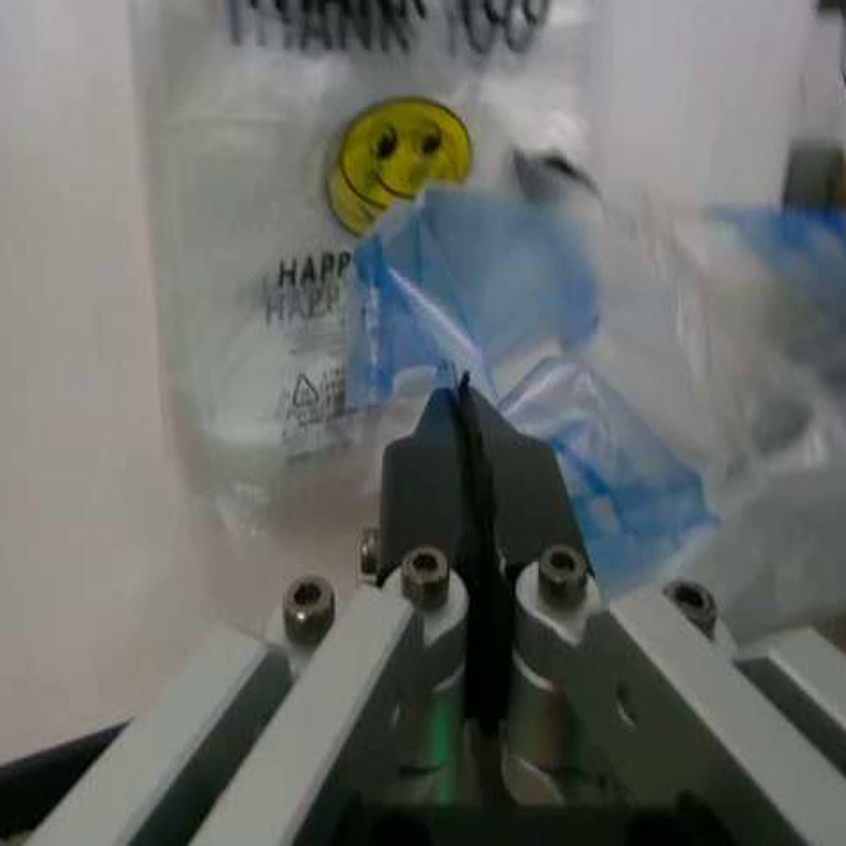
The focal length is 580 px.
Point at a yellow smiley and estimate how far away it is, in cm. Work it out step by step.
Position in the image: (404, 144)
Edges: (330, 189), (461, 121)
Span in pixels = sqrt((461 - 330)**2 + (189 - 121)**2) = 148 px
True span ~ 11.1 cm
Depth = focal length * true span / span in pixels = 580 * 11.1 / 148 = 43.5 cm
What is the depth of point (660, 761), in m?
0.067
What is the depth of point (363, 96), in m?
0.399
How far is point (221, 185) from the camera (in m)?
0.362
